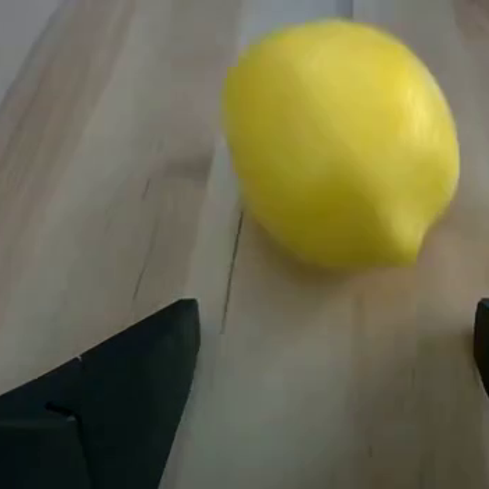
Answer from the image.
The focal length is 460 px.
Measured from the fingertips, the lemon at (x=340, y=133) is 5 centimetres away.
